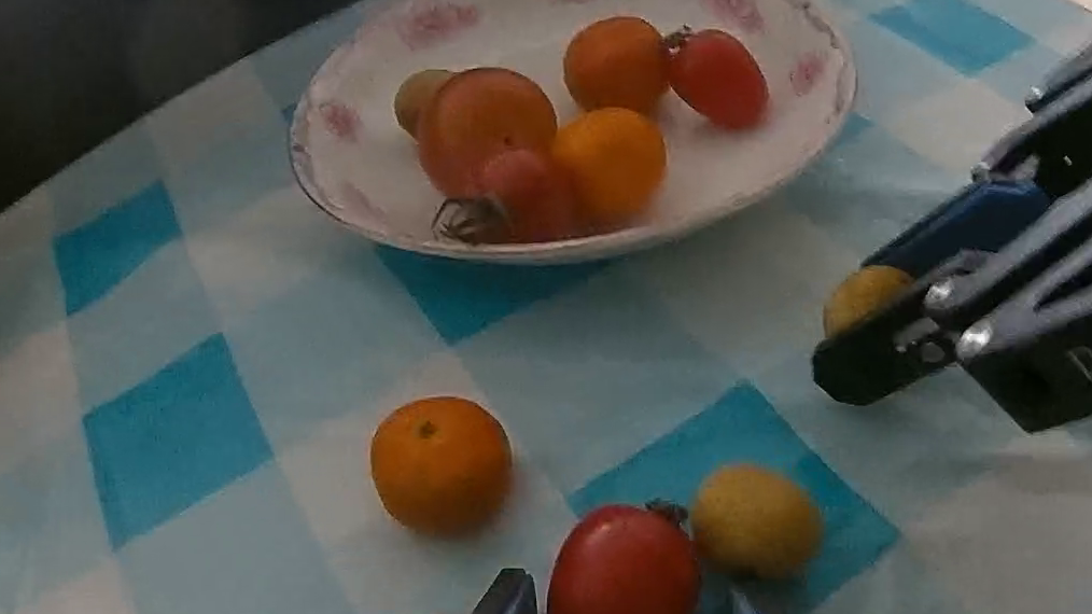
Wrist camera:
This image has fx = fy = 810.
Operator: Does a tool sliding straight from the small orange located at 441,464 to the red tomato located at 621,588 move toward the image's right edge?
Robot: yes
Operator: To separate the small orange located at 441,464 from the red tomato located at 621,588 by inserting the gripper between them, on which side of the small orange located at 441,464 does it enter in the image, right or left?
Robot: right
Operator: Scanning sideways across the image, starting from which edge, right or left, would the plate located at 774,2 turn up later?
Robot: left
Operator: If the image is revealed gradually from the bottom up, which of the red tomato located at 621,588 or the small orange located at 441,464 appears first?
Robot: the red tomato
